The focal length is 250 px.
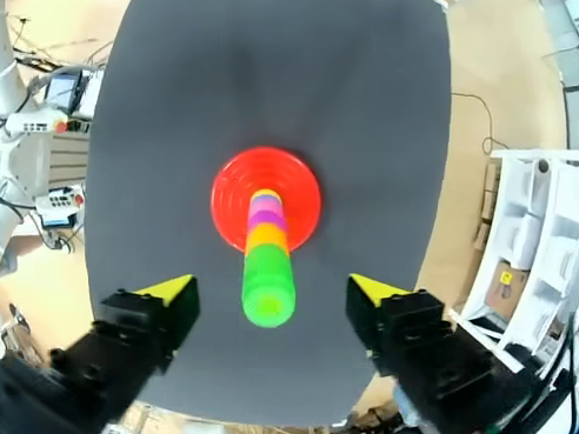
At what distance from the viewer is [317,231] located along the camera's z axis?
41.1cm

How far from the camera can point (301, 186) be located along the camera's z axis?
0.37 metres

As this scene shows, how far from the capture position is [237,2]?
31.1 centimetres

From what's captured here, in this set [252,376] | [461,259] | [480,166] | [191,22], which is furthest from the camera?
[461,259]

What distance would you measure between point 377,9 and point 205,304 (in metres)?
0.65

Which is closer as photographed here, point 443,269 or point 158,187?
point 158,187

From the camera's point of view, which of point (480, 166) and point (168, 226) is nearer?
point (168, 226)

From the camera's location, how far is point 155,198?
1.244ft

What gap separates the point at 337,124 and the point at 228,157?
181mm

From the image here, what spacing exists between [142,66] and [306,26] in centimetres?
29.9

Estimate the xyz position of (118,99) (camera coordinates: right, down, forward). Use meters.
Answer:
(-0.310, -0.204, 0.333)

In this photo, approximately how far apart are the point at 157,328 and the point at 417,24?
1.907 ft

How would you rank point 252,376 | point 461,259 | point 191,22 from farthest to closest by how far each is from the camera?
point 461,259, point 252,376, point 191,22

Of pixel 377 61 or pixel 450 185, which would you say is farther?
pixel 450 185

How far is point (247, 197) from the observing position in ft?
1.20

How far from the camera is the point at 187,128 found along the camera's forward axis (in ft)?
1.18

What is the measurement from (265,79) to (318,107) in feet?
0.32

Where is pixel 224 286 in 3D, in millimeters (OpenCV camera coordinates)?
(-114, 125, 421)

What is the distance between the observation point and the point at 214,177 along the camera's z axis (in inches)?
14.95

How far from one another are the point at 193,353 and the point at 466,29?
6.891ft

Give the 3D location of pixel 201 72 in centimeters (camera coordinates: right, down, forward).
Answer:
(-14.4, -23.5, 33.9)

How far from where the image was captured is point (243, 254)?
0.41m

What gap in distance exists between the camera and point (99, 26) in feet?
2.67
